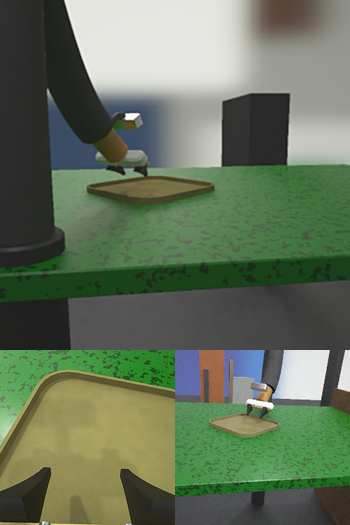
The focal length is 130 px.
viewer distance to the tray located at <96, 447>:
14.4 centimetres
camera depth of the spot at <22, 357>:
21.3 centimetres
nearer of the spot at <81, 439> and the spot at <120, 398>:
the spot at <81, 439>
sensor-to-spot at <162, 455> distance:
14.4 centimetres
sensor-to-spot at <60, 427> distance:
15.3 centimetres
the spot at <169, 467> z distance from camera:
13.8 centimetres
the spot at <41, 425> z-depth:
15.2 centimetres
